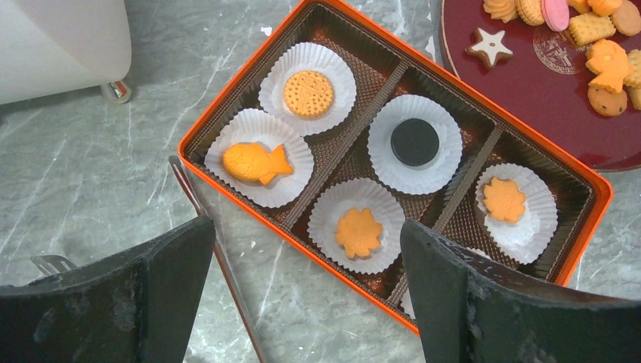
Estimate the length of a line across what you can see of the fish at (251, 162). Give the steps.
True size ≈ 6.2 cm
Endpoints: (222, 160), (291, 166)
Apparent size = √((291 - 222)² + (166 - 160)²) = 69 px
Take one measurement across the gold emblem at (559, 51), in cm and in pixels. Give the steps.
True size ≈ 5.8 cm
Endpoints: (534, 46), (584, 57)
Apparent size = √((584 - 534)² + (57 - 46)²) = 51 px
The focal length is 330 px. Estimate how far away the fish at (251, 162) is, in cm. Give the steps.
Depth = focal length × true size / apparent size = 330 × 6.2 / 69 = 29.7 cm
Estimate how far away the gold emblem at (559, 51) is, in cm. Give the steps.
Depth = focal length × true size / apparent size = 330 × 5.8 / 51 = 37.5 cm
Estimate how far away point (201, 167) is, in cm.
27.2
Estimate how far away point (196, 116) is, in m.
0.322
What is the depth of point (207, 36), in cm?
33.8
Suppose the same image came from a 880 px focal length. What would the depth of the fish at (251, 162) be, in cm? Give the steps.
Depth = focal length × true size / apparent size = 880 × 6.2 / 69 = 79.1 cm
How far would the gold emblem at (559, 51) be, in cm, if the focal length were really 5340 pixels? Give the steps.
Depth = focal length × true size / apparent size = 5340 × 5.8 / 51 = 607.3 cm
